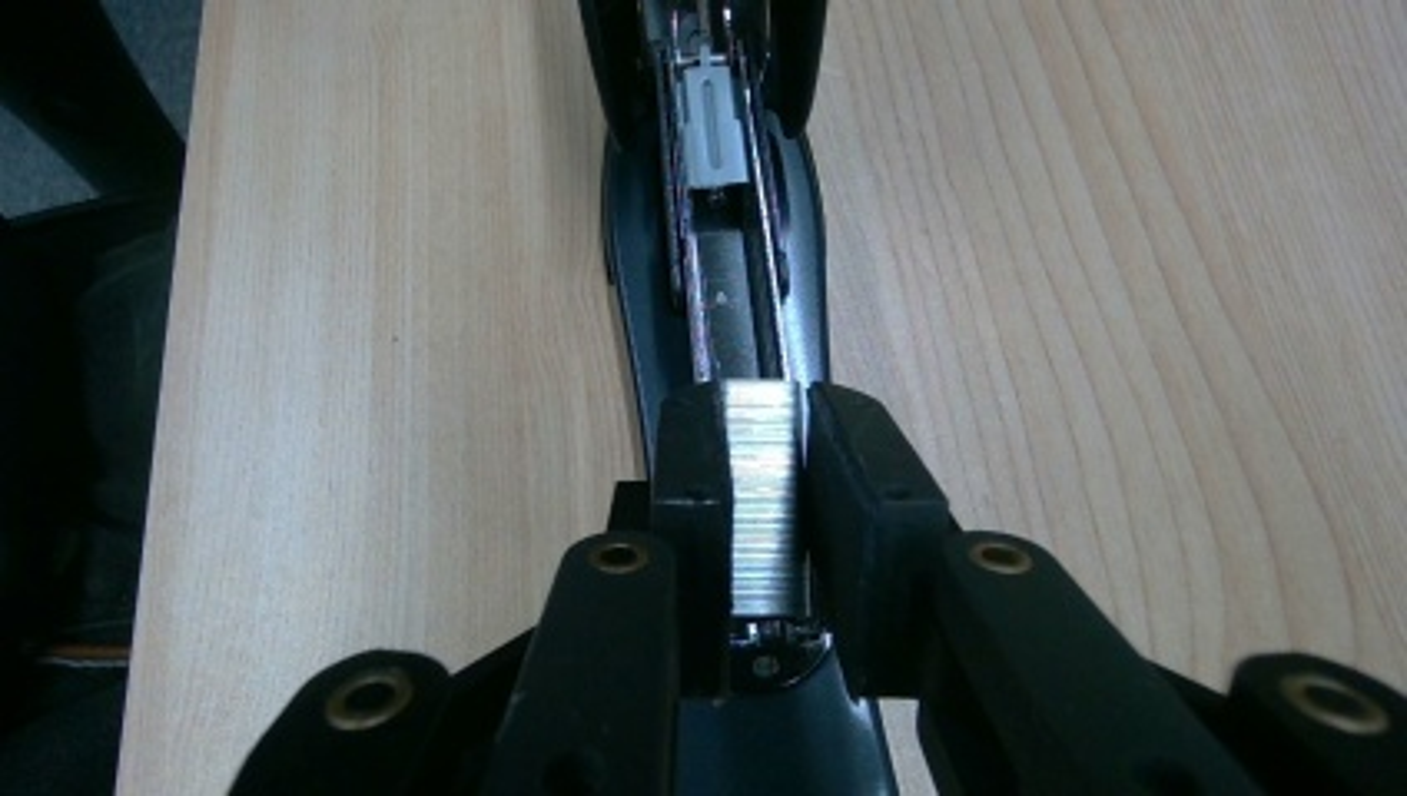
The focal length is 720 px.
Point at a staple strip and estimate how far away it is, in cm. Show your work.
Position in the image: (764, 489)
Edge pixels: (758, 379), (758, 618)
Apparent size = 618 − 379 = 239 px
Actual size ≈ 3.2 cm
Depth = focal length × actual size / apparent size = 720 × 3.2 / 239 = 9.6 cm
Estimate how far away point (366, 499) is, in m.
0.17
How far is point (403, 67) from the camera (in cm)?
20.5
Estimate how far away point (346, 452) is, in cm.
16.9
